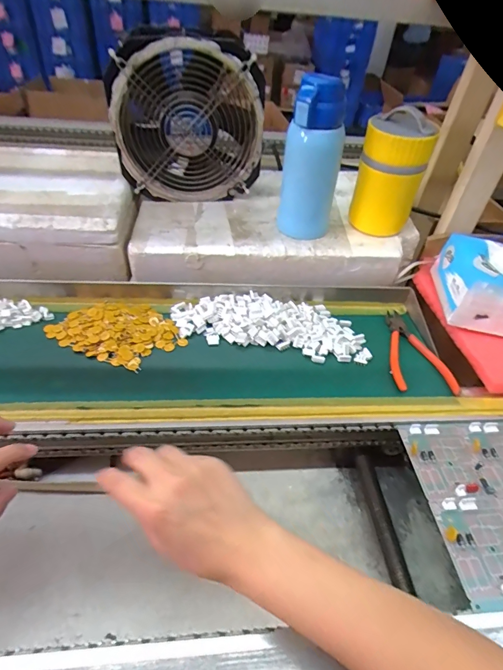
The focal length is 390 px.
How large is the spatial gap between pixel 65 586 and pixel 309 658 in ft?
0.856

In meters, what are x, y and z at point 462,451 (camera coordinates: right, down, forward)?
(0.230, 0.127, 0.420)

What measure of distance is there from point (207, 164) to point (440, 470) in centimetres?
52.1

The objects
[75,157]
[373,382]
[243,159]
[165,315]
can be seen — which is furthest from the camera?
[75,157]

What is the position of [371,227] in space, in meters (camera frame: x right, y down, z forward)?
(0.185, -0.166, 0.595)

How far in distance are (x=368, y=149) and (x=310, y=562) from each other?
48.8 centimetres

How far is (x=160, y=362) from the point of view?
0.467 meters

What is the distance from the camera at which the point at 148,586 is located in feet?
1.307

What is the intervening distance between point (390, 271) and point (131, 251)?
38.4 centimetres

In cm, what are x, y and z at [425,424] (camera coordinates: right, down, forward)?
(19.7, 10.1, 43.7)

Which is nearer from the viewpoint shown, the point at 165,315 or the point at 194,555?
the point at 194,555

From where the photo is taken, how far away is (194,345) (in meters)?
0.492

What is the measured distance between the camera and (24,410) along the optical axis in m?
0.406

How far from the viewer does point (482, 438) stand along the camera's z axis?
0.431m

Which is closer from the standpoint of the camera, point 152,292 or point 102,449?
point 102,449

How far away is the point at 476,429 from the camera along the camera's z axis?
1.445ft

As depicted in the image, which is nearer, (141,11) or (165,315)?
(165,315)

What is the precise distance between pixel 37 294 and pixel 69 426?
0.733ft

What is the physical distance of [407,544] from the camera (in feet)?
1.460

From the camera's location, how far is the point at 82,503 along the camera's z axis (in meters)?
0.452

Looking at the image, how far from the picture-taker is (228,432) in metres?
0.422

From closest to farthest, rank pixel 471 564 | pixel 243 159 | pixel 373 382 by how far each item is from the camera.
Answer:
pixel 471 564 → pixel 373 382 → pixel 243 159

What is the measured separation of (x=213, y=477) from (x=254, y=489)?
0.212 metres
